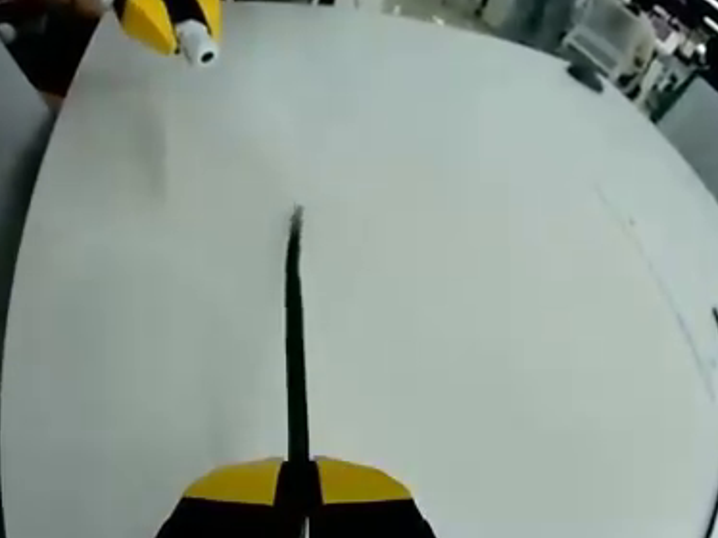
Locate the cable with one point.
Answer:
(294,344)

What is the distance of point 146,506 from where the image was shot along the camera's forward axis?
0.462 feet

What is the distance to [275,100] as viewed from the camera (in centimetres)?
35.5

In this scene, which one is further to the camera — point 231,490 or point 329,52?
point 329,52

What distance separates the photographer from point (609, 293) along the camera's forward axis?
1.057 ft

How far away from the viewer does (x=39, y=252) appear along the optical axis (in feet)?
0.644

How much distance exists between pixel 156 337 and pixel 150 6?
0.194 m

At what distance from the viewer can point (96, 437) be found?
151 mm

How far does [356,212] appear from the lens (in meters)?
0.288

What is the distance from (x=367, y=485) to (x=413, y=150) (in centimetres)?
31.7

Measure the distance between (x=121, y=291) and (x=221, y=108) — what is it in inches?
7.98

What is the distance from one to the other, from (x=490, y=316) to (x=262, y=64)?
346 mm

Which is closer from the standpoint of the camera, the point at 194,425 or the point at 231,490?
the point at 231,490

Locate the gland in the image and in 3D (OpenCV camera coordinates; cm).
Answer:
(198,50), at (-8.5, -12.4, 19.1)

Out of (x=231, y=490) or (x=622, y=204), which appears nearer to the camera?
(x=231, y=490)

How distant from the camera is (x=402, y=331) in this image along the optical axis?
0.238 metres

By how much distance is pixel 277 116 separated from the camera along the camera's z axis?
338mm

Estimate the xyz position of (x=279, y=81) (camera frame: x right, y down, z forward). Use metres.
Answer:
(-0.076, -0.192, 0.379)

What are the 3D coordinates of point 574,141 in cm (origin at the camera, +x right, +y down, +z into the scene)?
(31.7, -17.6, 50.5)
